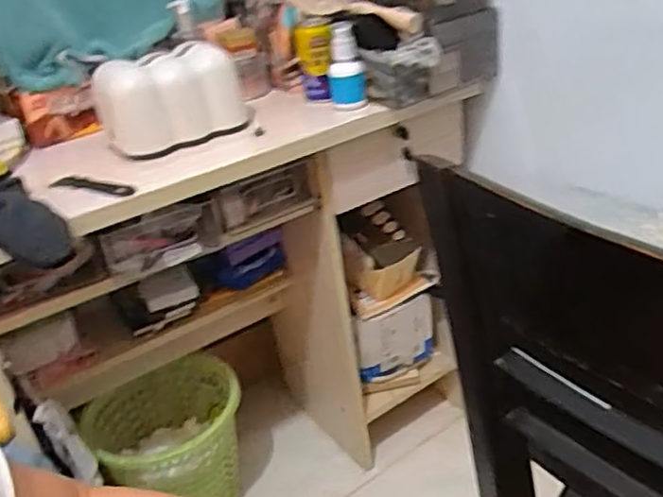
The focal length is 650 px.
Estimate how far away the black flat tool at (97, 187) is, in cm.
80.7
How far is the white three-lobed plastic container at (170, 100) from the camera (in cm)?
88.7
